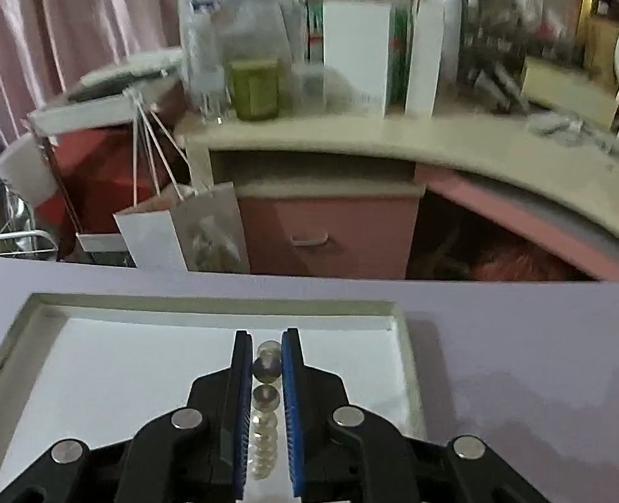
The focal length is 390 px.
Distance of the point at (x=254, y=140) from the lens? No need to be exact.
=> around 55 cm
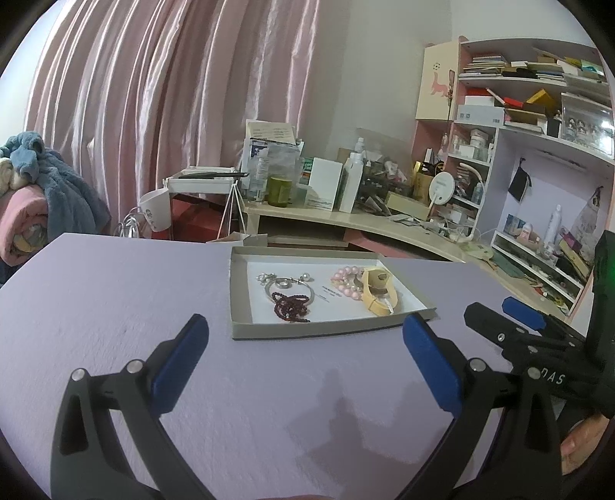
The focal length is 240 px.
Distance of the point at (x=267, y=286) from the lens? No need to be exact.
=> around 34 cm
